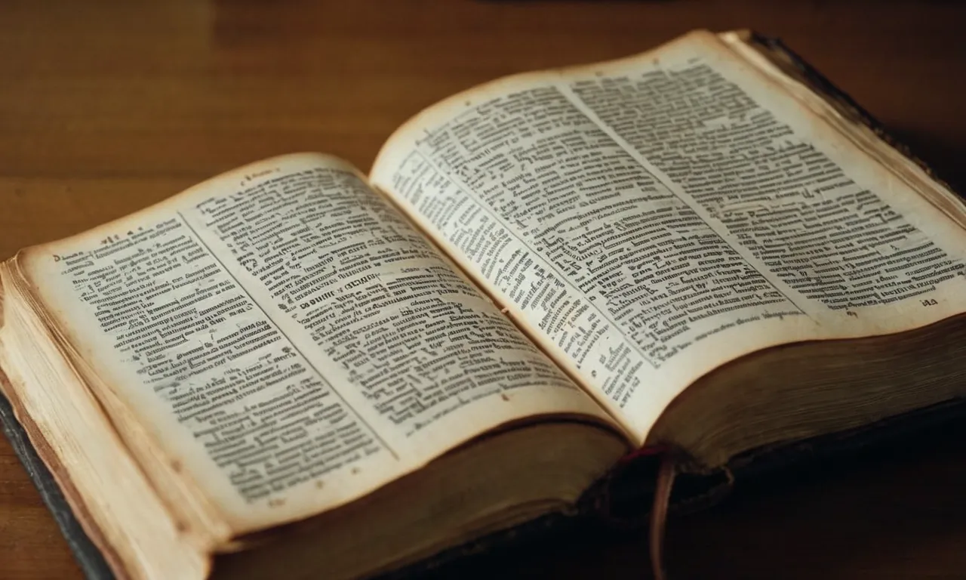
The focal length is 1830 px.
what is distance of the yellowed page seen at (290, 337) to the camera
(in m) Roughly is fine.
Around 0.67 m
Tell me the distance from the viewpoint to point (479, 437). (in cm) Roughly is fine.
Around 62 cm
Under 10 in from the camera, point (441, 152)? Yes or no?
No
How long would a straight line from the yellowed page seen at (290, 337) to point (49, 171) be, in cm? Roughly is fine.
Around 26 cm
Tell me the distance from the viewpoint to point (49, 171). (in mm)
Around 878 mm
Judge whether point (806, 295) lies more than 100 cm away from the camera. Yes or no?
No
